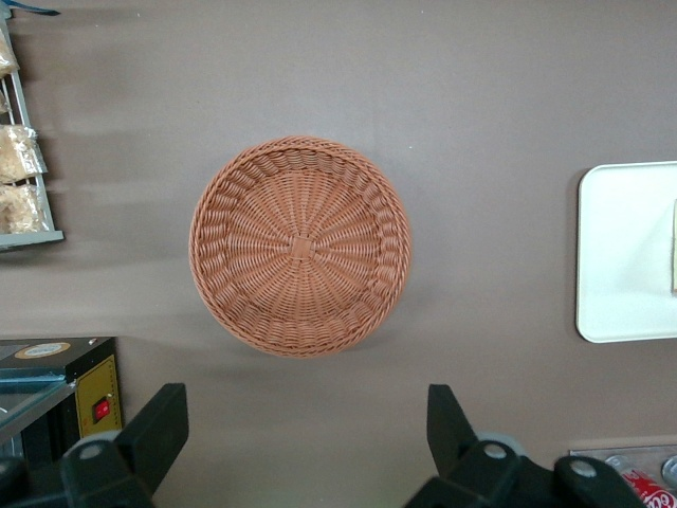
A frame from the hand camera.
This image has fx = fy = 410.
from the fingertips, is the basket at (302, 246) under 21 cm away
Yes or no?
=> no
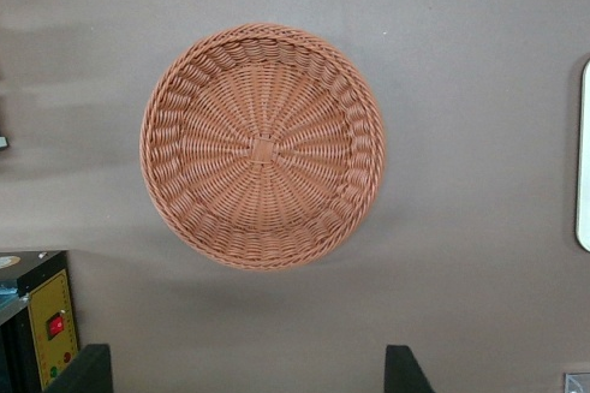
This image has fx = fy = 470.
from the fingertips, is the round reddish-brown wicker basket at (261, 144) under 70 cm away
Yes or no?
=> yes
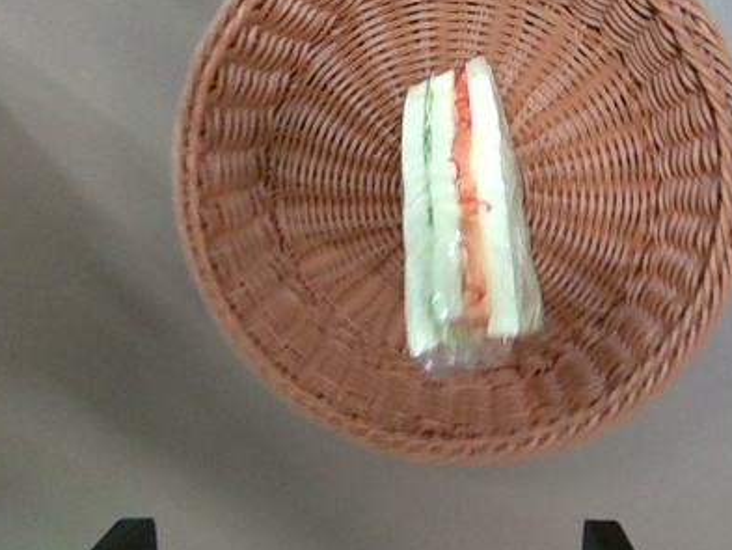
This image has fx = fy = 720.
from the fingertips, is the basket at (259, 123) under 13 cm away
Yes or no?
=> no
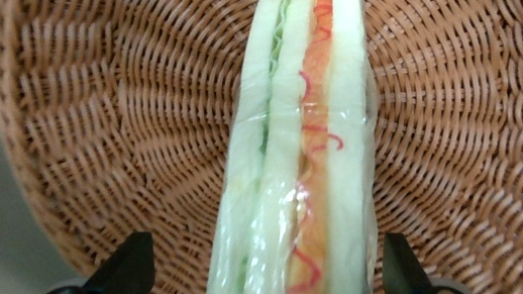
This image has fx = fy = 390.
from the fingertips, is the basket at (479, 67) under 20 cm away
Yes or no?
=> yes
